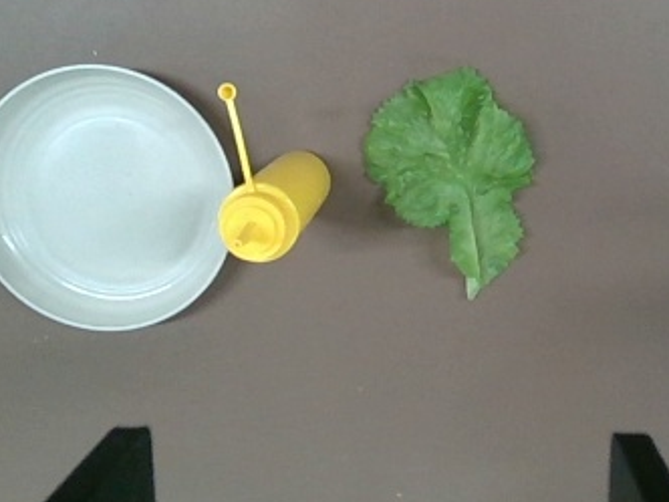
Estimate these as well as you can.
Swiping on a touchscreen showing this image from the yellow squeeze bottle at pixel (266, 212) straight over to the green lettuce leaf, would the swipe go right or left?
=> right
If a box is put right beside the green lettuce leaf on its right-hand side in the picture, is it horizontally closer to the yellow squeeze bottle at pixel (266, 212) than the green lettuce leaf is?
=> no
